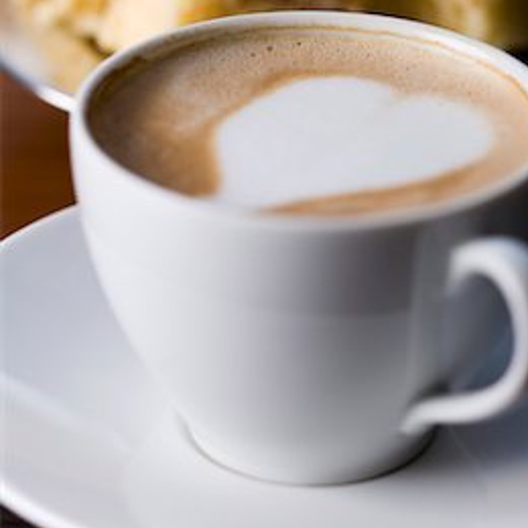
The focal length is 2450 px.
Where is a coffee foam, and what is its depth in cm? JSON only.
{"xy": [317, 120], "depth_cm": 49.7}
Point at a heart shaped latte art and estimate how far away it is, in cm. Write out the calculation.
Pixel: (342, 141)
Edge pixels: (218, 155), (490, 126)
Apparent span = sqrt((490 - 218)**2 + (155 - 126)**2) = 274 px
Physical span ~ 5.5 cm
Distance = focal length * physical span / apparent span = 2450 * 5.5 / 274 = 49.2 cm
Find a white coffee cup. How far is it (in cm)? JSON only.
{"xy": [323, 293], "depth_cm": 46.0}
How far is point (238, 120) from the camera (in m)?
0.50
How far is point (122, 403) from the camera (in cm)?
50.7
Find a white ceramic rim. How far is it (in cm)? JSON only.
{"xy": [334, 23], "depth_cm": 52.8}
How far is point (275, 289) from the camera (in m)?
0.46
